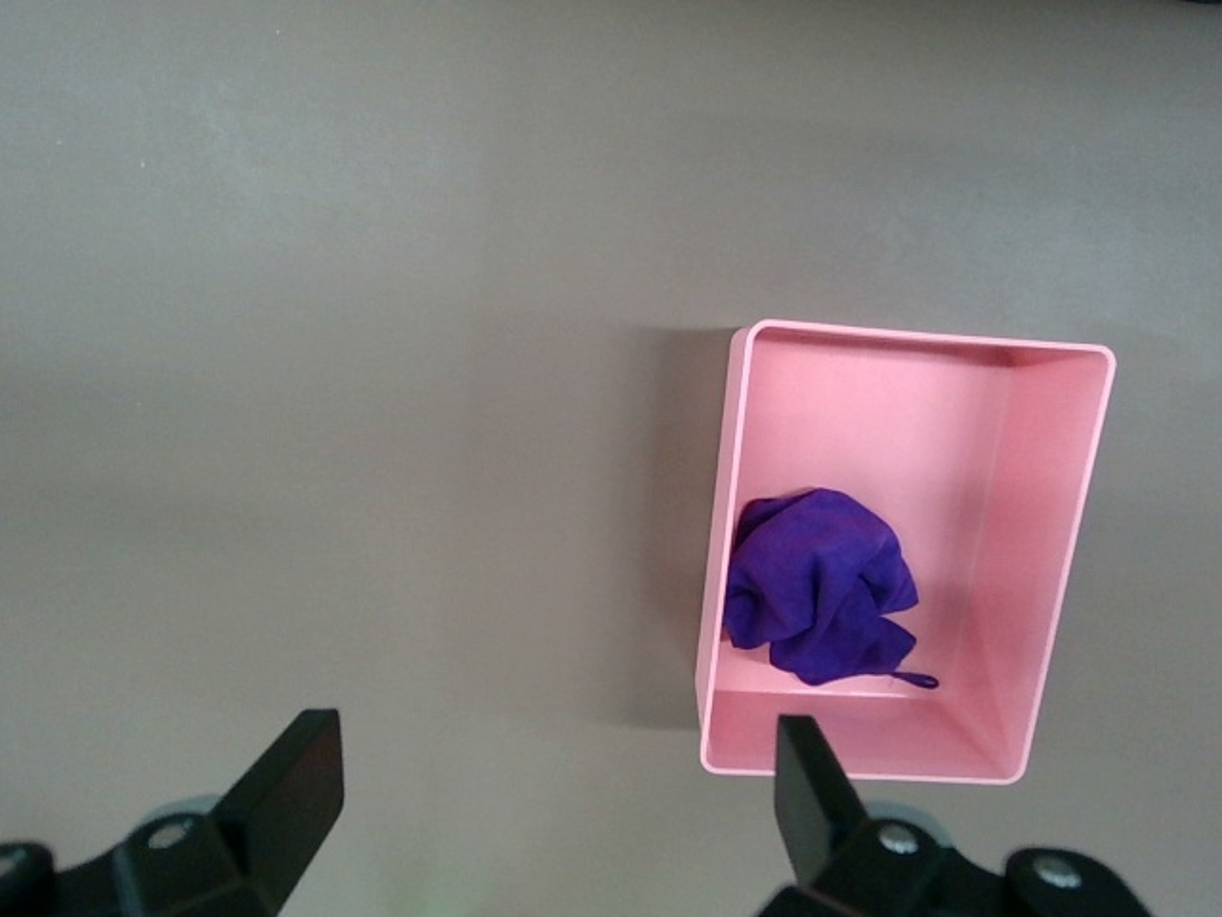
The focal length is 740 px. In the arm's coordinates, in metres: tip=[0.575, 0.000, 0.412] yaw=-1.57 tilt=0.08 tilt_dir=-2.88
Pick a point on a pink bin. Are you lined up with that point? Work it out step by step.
Pink bin: pixel (915, 337)
Spot straight below the gripper: (584, 434)
Offset right in the image ≈ 0.218 m
Offset up in the image ≈ 0.074 m
Image right, in the arm's axes = (cos(yaw), sin(yaw)) = (cos(-1.57), sin(-1.57)) = (0.001, -1.000)
Image up, in the arm's axes = (-sin(yaw), cos(yaw)) = (1.000, 0.001)
Move = offset right × image right + offset up × image up = 0.218 × (0.001, -1.000) + 0.074 × (1.000, 0.001) = (0.074, -0.218) m
Target = tip + move = (0.575, 0.000) + (0.074, -0.218) = (0.649, -0.218) m
Distance to move = √(0.074² + (-0.218)²) = 0.230 m
Lined up (within 0.02 m)? 0.230 ≥ 0.02, so no
